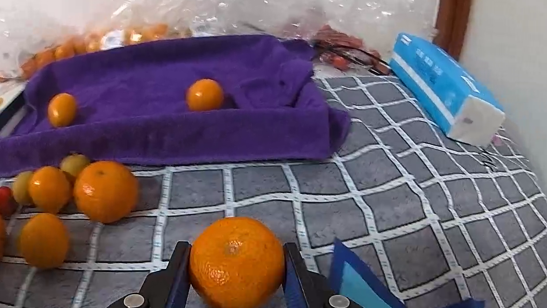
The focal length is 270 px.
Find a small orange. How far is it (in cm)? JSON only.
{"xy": [237, 267], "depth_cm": 9.5}
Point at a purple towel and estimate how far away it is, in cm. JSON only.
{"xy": [143, 103], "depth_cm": 25.7}
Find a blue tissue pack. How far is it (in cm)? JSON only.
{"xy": [454, 99], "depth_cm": 19.4}
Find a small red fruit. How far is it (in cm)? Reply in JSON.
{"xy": [3, 201], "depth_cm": 15.1}
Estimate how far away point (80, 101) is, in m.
0.270
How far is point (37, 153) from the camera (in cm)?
17.6
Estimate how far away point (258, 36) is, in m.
0.320
